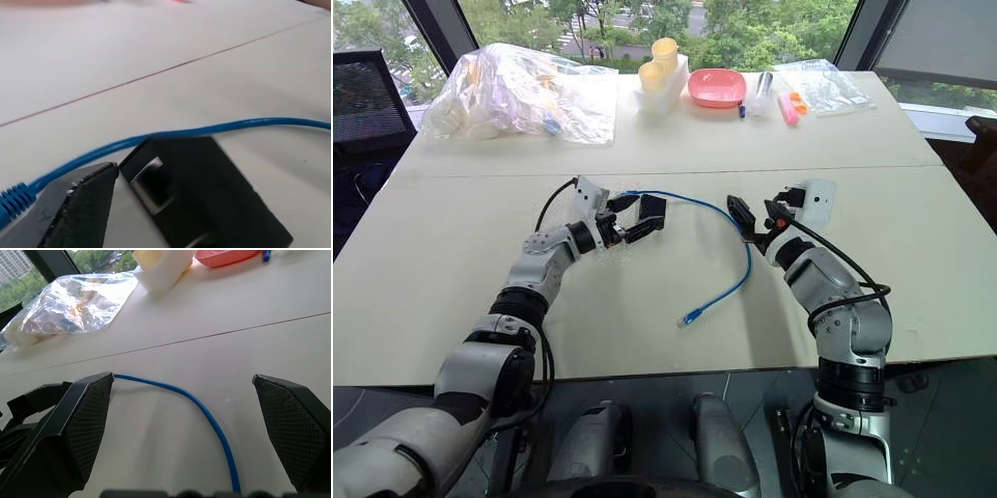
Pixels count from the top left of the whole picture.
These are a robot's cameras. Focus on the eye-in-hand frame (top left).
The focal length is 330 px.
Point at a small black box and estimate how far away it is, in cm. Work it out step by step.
Position in the image: (205, 219)
Edges: (166, 240), (246, 180)
Size in pixels = √((246 − 166)² + (240 − 180)²) = 100 px
Real size ≈ 3.4 cm
Depth = focal length × real size / size in pixels = 330 × 3.4 / 100 = 11.2 cm
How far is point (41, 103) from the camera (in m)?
0.203
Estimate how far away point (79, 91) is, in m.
0.223
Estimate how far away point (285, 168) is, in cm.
20.1
